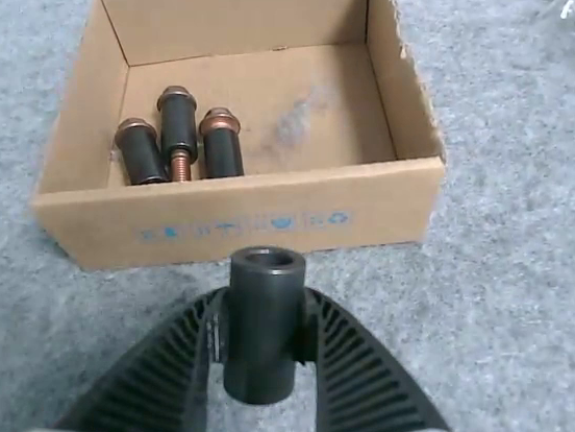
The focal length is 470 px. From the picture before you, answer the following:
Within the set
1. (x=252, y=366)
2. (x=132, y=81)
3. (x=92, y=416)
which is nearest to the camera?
(x=92, y=416)

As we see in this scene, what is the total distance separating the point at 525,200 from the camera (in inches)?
8.47

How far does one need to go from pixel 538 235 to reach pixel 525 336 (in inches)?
1.92

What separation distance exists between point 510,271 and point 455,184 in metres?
0.049

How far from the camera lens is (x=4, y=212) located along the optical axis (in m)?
0.232

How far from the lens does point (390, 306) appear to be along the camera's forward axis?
18.9 centimetres

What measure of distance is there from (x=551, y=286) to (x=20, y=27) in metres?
0.360

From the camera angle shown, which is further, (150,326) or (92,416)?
(150,326)

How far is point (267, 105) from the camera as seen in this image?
0.262 m

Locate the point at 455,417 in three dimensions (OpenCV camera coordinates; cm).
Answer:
(5.9, 7.0, 16.4)

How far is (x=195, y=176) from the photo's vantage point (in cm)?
23.5

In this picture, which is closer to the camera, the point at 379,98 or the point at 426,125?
the point at 426,125

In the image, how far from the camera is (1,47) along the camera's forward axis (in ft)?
1.031

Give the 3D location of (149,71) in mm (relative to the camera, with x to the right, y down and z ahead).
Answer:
(-84, -88, 286)

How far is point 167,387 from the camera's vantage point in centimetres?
8.9

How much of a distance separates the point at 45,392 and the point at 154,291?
5.4 centimetres

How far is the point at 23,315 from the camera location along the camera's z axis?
0.652 feet

